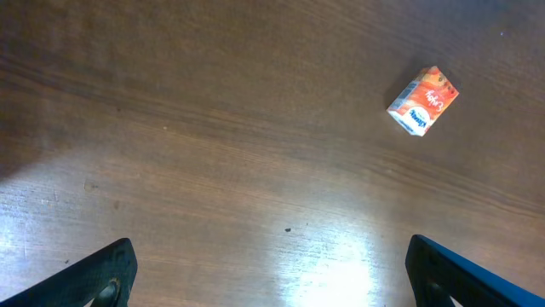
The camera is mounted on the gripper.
The small orange pack, left of the hand or right of it?
Answer:
Right.
Looking down the gripper's axis, how far ahead of the tips is the small orange pack?
Answer:
Roughly 27.1 cm.
